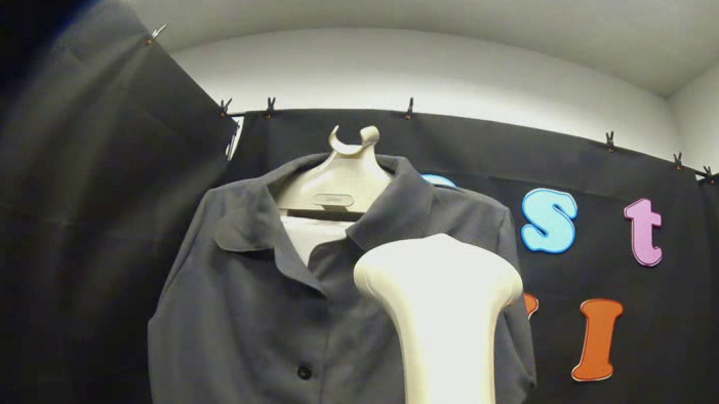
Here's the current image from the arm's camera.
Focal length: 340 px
[request] Of the two, the white garment steamer at (443,372) and the dark grey button-up shirt at (258,352), which one is farther back?
Options: the dark grey button-up shirt | the white garment steamer
[reply] the dark grey button-up shirt
[request] Depth to point (578,107), please.
Options: 70.4 inches | 21.2 inches | 128.3 inches | 38.7 inches
[reply] 70.4 inches
[request] Is point (568,384) less than 57 inches from the camera?
Options: Yes | No
[reply] Yes
[request] With point (285,395) as zero, what's the depth of point (639,399)?
Options: 20.7 inches | 48.7 inches | 31.8 inches | 13.5 inches
[reply] 13.5 inches
[request] The white garment steamer at (443,372) from the dark grey button-up shirt at (258,352), distance?
Options: 6.0 inches | 10.9 inches | 1.8 inches | 3.3 inches
[reply] 10.9 inches
[request] What's the distance from my viewpoint to point (338,74)?
Options: 81.9 inches | 40.0 inches | 57.3 inches | 117.3 inches
[reply] 81.9 inches
